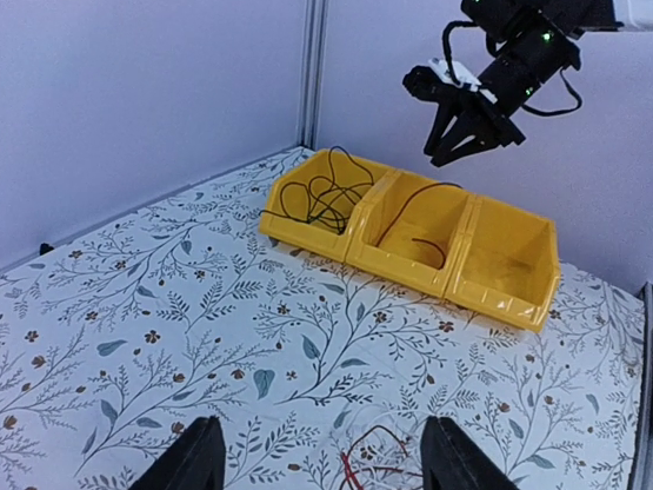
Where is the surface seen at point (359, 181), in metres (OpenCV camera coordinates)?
(0.049, -0.093, 0.590)

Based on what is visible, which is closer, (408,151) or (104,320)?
(104,320)

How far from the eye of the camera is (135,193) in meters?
0.583

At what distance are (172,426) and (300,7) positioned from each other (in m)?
0.717

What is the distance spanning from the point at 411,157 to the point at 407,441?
21.37 inches

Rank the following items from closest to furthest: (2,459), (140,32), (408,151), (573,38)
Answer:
1. (2,459)
2. (573,38)
3. (140,32)
4. (408,151)

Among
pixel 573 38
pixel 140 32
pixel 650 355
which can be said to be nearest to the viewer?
pixel 573 38

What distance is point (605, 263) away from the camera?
1.868 ft

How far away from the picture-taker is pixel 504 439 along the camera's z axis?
0.312 m

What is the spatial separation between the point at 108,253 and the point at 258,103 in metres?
0.396

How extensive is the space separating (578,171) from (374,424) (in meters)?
0.501

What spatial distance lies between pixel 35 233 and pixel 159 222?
0.187 metres

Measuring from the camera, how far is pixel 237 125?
2.279ft

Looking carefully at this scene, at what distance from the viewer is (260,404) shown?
0.331 meters

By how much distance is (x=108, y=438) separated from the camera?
27.7 centimetres

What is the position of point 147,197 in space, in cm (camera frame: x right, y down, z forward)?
(-29.0, -7.6, 60.4)

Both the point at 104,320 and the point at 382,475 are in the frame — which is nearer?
the point at 382,475

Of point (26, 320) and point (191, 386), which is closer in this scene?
point (191, 386)

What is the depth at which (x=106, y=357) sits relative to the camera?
13.56 inches

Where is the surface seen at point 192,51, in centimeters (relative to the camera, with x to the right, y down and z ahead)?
(-20.7, -29.8, 54.7)

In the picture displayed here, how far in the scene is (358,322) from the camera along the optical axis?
42.5 centimetres

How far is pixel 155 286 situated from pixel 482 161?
54.7 cm

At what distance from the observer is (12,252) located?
0.441 m
